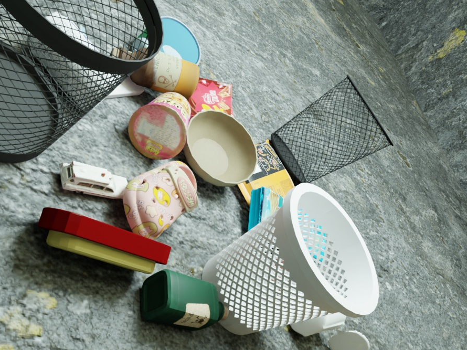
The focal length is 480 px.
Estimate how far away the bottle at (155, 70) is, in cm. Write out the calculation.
Opposite edges: (111, 54), (198, 81)
Physical size ~ 16.0 cm
Size in the image = sqrt((198 - 111)**2 + (81 - 54)**2) = 91 px
Depth = focal length * physical size / size in the image = 480 * 16.0 / 91 = 84.4 cm
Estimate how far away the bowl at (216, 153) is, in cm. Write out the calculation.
Opposite edges: (219, 111), (219, 186)
Physical size ~ 13.9 cm
Size in the image = 186 - 111 = 75 px
Depth = focal length * physical size / size in the image = 480 * 13.9 / 75 = 89.0 cm
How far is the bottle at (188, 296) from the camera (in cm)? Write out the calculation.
Opposite edges: (139, 296), (227, 313)
Physical size ~ 12.2 cm
Size in the image = sqrt((227 - 139)**2 + (313 - 296)**2) = 90 px
Depth = focal length * physical size / size in the image = 480 * 12.2 / 90 = 65.1 cm
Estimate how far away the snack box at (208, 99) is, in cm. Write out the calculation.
Opposite edges: (188, 99), (232, 99)
Physical size ~ 8.9 cm
Size in the image = 232 - 188 = 44 px
Depth = focal length * physical size / size in the image = 480 * 8.9 / 44 = 97.1 cm
